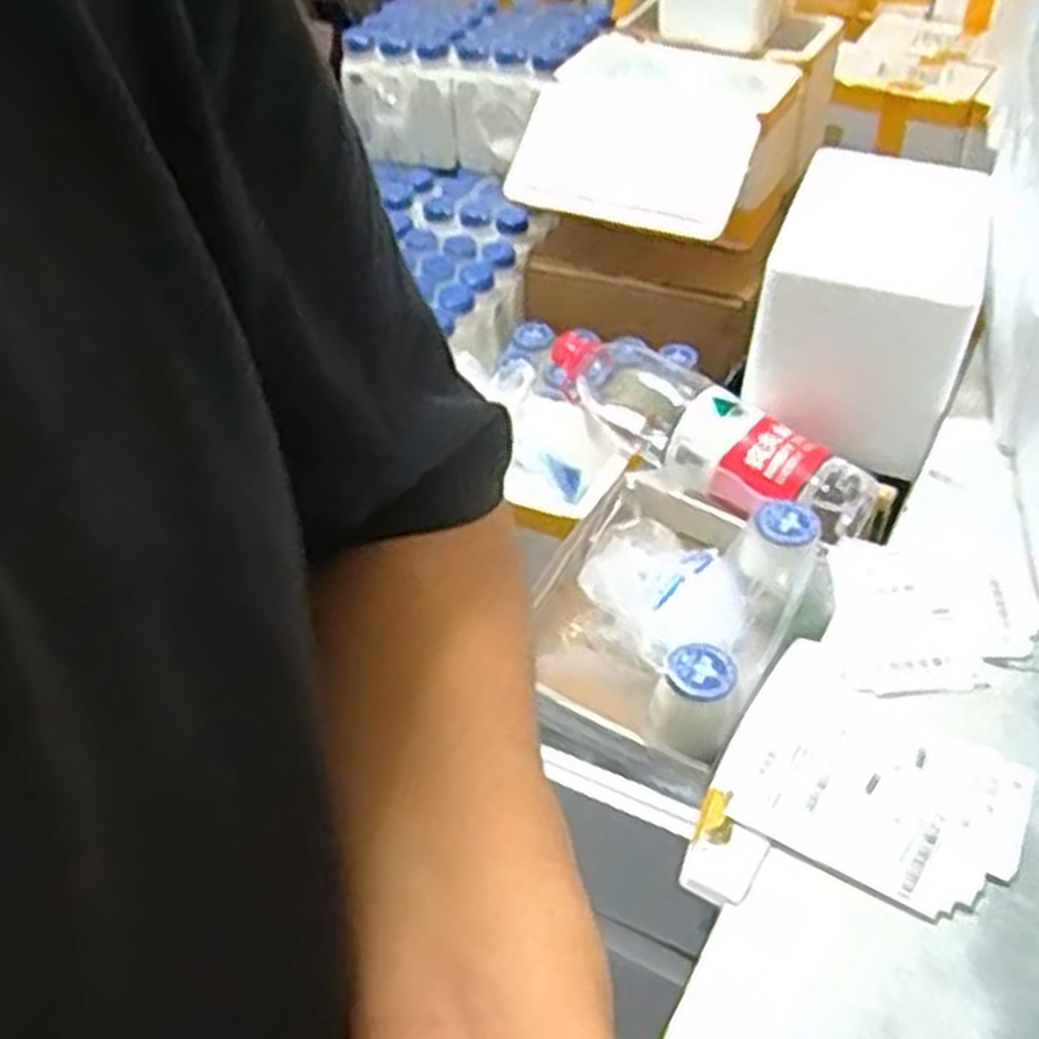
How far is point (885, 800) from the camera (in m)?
0.67
